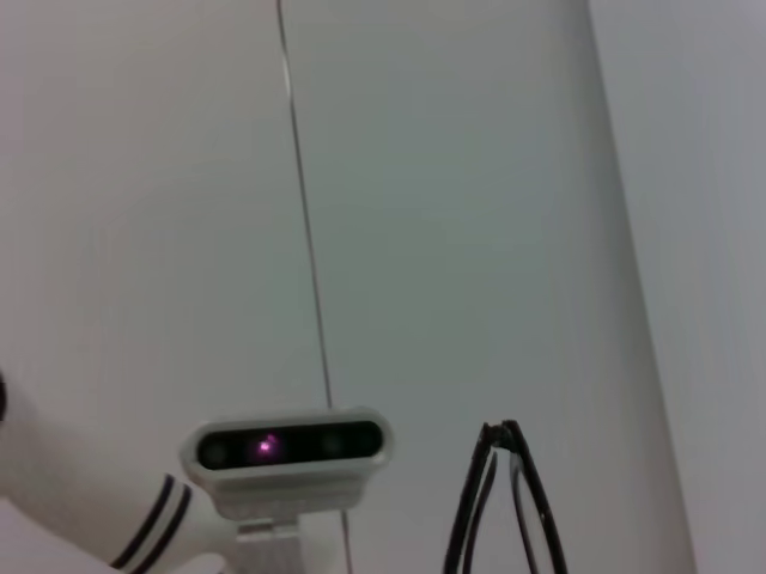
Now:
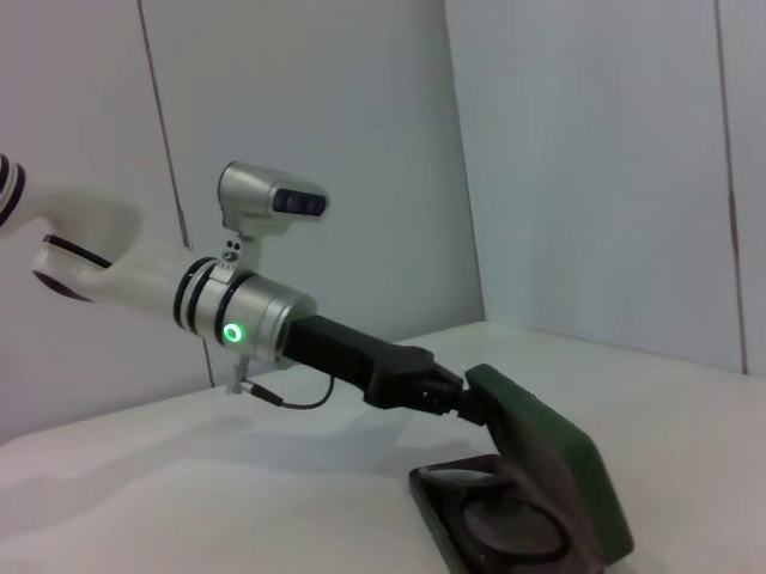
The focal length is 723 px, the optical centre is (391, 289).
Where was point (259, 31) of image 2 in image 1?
[434, 296]
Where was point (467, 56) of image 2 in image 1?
[670, 312]
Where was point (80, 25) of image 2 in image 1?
[259, 302]
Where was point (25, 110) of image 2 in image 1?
[200, 386]
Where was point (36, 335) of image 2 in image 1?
out of view
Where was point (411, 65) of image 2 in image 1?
[603, 320]
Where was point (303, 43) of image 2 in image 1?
[481, 304]
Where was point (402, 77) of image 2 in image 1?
[593, 333]
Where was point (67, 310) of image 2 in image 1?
out of view
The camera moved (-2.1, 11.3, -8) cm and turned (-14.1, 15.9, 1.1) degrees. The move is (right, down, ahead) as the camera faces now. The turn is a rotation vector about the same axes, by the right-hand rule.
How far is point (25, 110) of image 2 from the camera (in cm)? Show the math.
Same point in image 1: (200, 386)
Lens distortion: small
Without the rotation = (200, 386) rotated by (14.1, -15.9, -1.1) degrees = (-37, 213)
Parallax in y = 213 - 110 = 103 px
Pixels from centre = 213 - 289 = -76 px
Depth = (focal length * move down - pixels from centre * move ahead) / parallax = (723 * 11.3 - (-76) * (-8)) / 103 = (8169.9 - 608) / 103 = 7561.9 / 103 = 73.4 cm
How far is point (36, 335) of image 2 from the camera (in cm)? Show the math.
Same point in image 1: out of view, so can't triangulate
Estimated depth: about 78.2 cm
